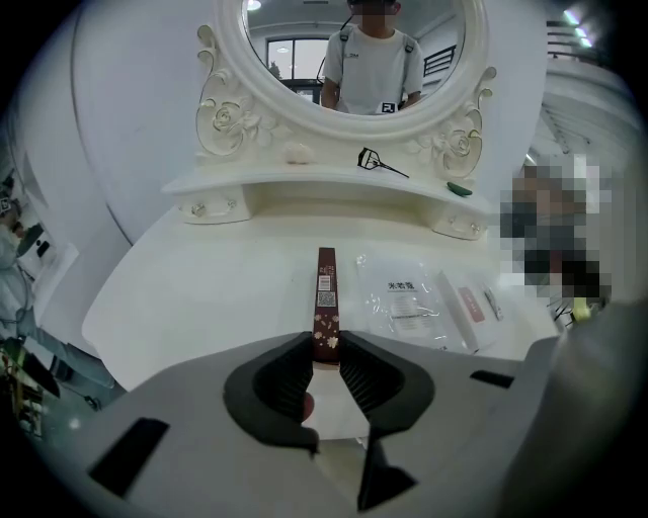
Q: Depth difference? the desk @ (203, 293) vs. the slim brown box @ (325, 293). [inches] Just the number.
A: 1.2
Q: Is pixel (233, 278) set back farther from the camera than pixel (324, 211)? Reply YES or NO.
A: NO.
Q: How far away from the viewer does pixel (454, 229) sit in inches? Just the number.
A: 10.7
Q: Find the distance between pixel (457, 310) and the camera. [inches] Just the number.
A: 6.2
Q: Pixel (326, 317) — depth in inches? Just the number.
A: 4.7
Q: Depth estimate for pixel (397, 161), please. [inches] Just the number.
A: 11.3
